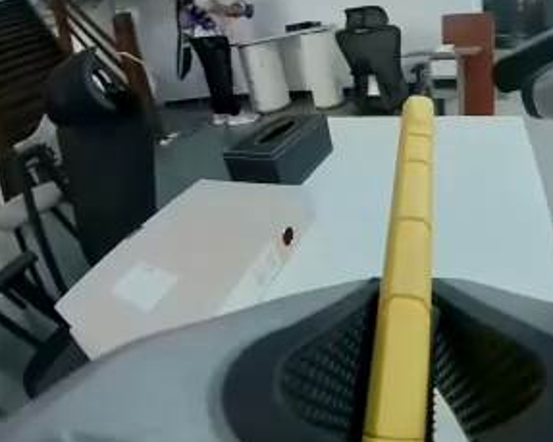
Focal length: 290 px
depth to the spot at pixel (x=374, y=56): 176.1 cm
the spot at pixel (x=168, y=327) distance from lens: 31.5 cm
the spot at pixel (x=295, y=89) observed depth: 304.8 cm
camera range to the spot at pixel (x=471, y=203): 37.1 cm
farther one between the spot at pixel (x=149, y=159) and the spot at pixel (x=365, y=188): the spot at pixel (x=149, y=159)
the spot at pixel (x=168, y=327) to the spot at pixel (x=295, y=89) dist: 314.2 cm
